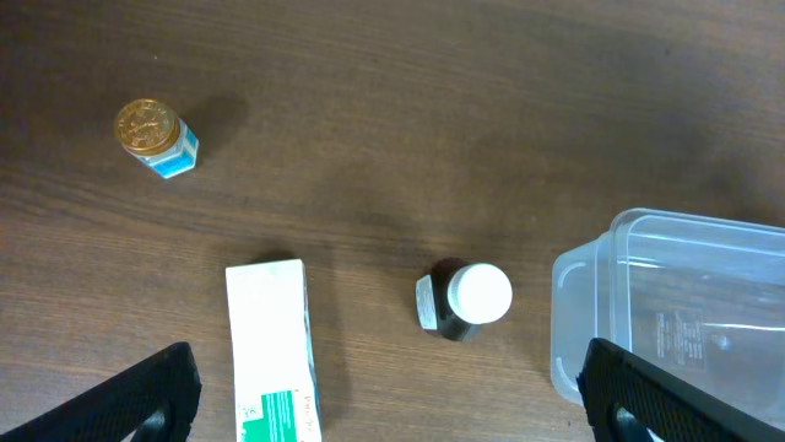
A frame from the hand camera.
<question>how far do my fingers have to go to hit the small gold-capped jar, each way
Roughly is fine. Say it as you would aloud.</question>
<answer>Sixteen centimetres left / one centimetre up / nineteen centimetres forward.</answer>
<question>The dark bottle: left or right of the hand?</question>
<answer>Right.</answer>
